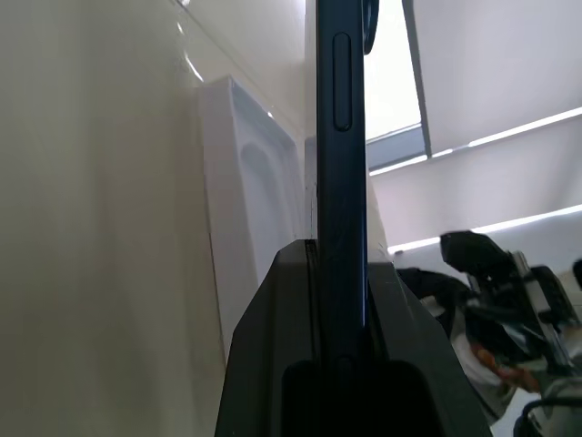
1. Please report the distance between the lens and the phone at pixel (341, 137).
0.067 metres
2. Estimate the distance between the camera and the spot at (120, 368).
0.110 metres
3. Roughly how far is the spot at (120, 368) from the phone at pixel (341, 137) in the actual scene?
0.097 metres
